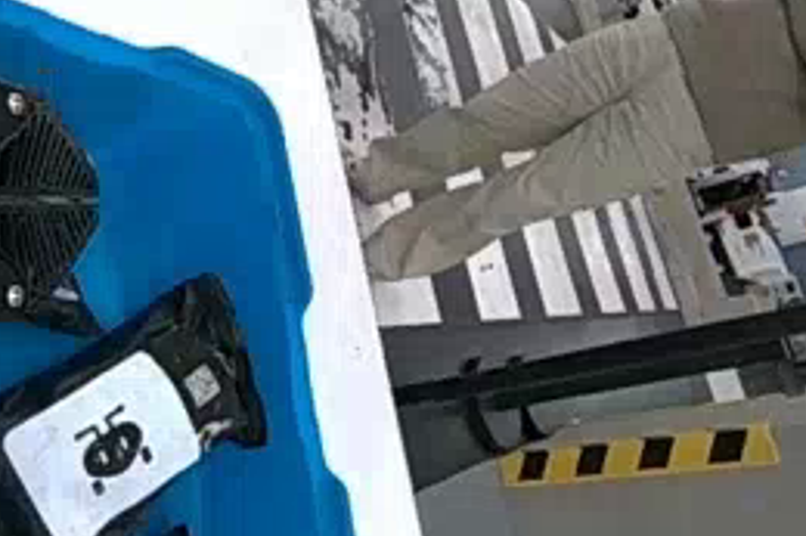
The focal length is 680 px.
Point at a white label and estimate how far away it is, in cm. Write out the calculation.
Location: (106, 444)
Edge pixels: (33, 499), (181, 409)
Size in pixels = sqrt((181 - 33)**2 + (499 - 409)**2) = 173 px
Physical size ~ 6.4 cm
Depth = focal length * physical size / size in pixels = 680 * 6.4 / 173 = 25.2 cm
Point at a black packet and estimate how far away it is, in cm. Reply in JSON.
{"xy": [57, 456], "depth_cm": 25.1}
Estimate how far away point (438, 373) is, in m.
2.172
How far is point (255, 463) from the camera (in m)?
0.318
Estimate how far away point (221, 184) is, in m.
0.355
